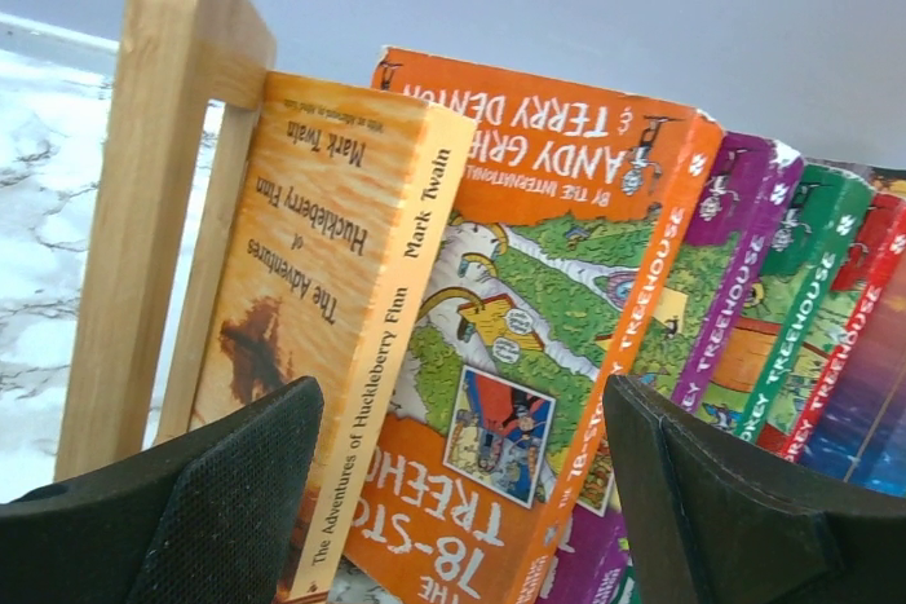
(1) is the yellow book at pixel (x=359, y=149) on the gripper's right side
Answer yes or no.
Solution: no
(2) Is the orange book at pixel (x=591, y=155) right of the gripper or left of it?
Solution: Right, I think.
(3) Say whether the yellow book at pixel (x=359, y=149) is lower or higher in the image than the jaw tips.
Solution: The yellow book at pixel (x=359, y=149) is higher in the image.
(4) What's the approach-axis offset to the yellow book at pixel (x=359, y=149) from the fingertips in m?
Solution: 0.070 m.
